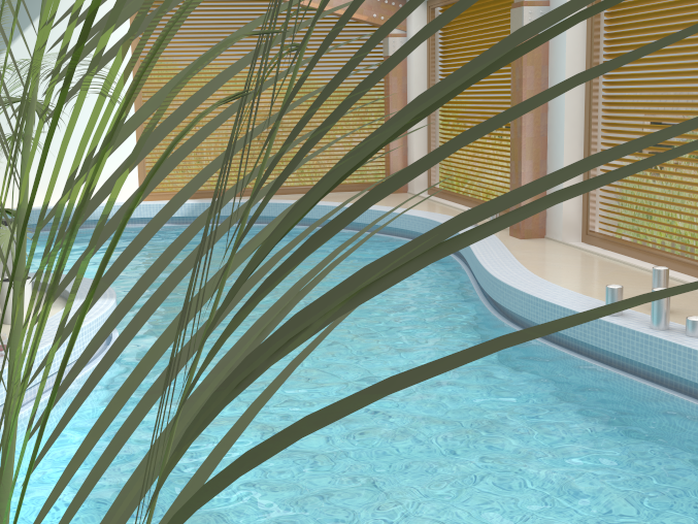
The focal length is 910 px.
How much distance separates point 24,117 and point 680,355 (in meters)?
5.76

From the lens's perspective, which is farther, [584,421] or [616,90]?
[616,90]

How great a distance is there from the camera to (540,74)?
9827 millimetres

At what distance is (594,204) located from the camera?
31.7ft

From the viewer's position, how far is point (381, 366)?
21.0 ft

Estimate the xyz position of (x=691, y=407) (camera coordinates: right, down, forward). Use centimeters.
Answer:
(202, 86, 552)

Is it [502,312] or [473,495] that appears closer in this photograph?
[473,495]

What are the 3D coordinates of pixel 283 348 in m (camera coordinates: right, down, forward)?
(-0.02, 0.03, 0.29)

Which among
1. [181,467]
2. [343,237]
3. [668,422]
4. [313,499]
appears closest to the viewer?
[313,499]

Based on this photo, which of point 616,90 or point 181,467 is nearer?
point 181,467

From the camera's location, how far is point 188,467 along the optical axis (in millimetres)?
4706

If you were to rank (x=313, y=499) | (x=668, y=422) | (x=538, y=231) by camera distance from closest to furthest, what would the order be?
(x=313, y=499)
(x=668, y=422)
(x=538, y=231)

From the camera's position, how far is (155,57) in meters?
0.38

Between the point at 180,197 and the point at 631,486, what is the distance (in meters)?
4.15

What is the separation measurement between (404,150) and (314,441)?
33.5ft

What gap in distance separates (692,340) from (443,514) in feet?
7.74

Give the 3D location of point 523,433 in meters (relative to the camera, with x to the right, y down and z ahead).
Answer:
(0.96, 0.95, 5.13)

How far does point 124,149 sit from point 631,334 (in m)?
9.86

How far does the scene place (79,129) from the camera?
13.8m

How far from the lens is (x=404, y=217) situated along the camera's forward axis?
11808 mm

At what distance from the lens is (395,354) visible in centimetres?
670

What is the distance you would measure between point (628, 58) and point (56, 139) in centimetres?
1439

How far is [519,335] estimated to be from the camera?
230mm
